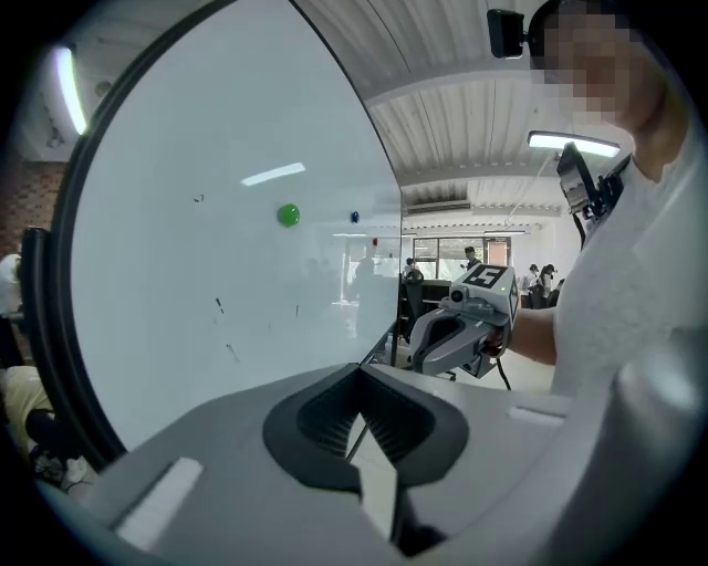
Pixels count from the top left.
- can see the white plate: NO
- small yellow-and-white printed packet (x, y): not in this picture
